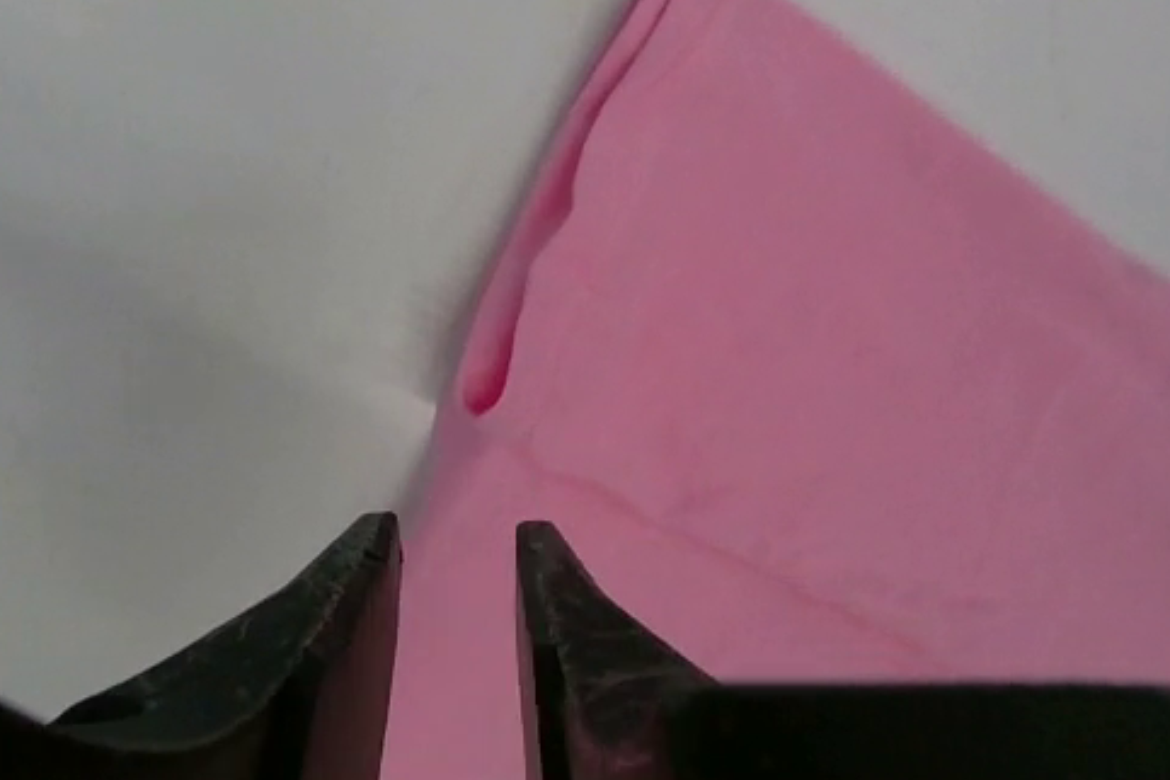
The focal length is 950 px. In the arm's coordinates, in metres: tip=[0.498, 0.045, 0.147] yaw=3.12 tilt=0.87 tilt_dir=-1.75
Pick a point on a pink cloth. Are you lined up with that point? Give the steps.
Pink cloth: at (849, 410)
Spot straight below the gripper: (395, 480)
Gap right in the image: about 0.135 m
Gap up in the image: about 0.020 m
Image right, in the arm's axes = (cos(yaw), sin(yaw)) = (cos(3.12), sin(3.12)) = (-1.000, 0.022)
Image up, in the arm's axes = (-sin(yaw), cos(yaw)) = (-0.022, -1.000)
Move = gap right * image right + gap up * image up = 0.135 * (-1.000, 0.022) + 0.020 * (-0.022, -1.000) = (-0.135, -0.017) m
Target = tip + move = (0.498, 0.045) + (-0.135, -0.017) = (0.363, 0.028) m
Distance to move = sqrt((-0.135)^2 + (-0.017)^2) = 0.136 m
Lined up (within 0.02 m)? 0.136 >= 0.02, so no
